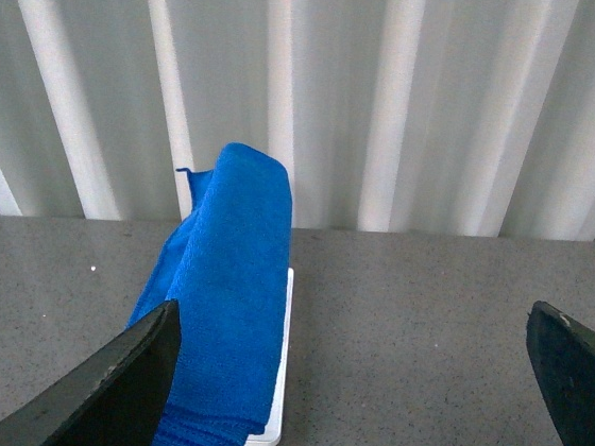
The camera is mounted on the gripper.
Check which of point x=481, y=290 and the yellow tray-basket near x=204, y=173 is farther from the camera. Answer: not visible
Estimate the distance between the camera and the towel near x=227, y=288. Answer: 31.0 centimetres
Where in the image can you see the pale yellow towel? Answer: not visible
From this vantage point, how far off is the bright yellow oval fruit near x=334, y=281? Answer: not visible
Does the camera see point x=177, y=79 from a shorter distance than point x=466, y=247? Answer yes or no. Answer: yes
